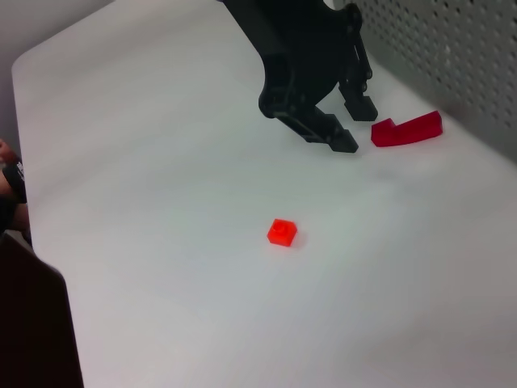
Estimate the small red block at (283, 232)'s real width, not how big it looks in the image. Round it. 2 cm
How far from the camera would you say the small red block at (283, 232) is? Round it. 34 cm
